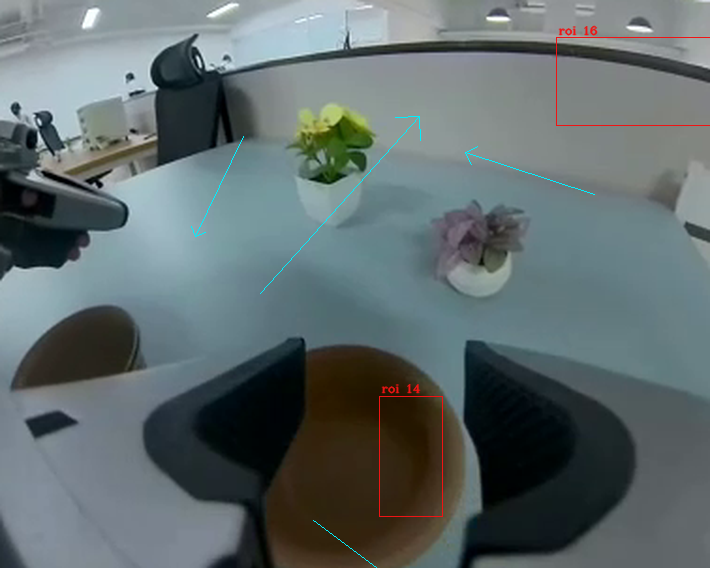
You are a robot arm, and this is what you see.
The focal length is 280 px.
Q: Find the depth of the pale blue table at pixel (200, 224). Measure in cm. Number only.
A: 41.1
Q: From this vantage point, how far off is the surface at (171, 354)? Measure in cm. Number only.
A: 23.6
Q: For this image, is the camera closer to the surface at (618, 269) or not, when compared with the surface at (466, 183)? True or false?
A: true
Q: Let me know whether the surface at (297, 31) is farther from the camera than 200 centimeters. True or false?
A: true
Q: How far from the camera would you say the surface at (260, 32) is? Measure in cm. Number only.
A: 407.7
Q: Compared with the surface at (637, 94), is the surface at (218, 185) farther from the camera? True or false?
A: true
